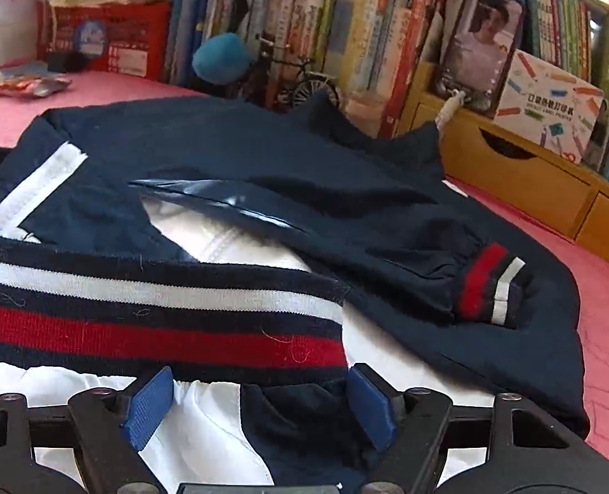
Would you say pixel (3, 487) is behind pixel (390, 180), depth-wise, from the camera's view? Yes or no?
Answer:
No.
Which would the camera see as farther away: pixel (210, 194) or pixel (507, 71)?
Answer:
pixel (507, 71)
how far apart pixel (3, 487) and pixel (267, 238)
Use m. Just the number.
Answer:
0.224
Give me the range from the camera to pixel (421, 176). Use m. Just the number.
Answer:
0.366
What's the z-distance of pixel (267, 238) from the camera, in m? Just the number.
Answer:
0.263
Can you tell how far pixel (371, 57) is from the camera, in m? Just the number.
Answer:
0.507
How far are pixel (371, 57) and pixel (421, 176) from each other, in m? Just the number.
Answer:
0.233
